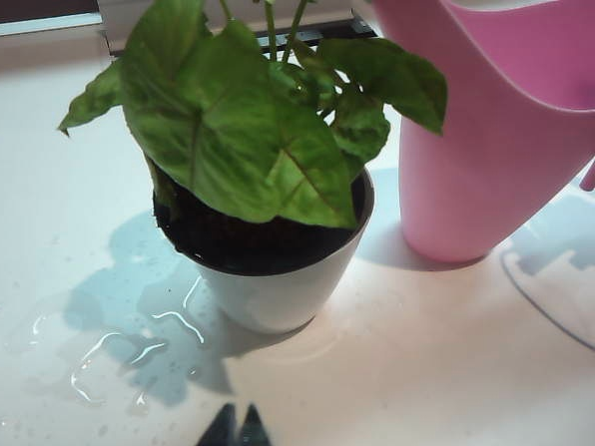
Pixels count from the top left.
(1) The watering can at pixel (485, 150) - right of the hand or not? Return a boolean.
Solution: true
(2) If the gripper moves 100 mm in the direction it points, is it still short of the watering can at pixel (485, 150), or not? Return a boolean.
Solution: true
